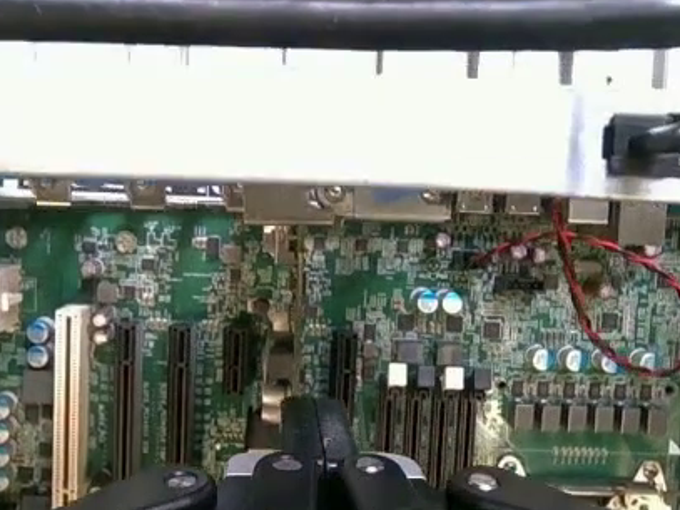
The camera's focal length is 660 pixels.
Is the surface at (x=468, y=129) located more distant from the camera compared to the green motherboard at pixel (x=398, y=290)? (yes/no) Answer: No.
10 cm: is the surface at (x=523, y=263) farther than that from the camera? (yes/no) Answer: Yes.
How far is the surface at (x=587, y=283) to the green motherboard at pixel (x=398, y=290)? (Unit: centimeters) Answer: 7.3
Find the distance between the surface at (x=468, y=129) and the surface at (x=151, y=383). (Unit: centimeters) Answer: 18.6
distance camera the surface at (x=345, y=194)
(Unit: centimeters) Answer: 14.1
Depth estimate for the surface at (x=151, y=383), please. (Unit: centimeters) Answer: 24.7
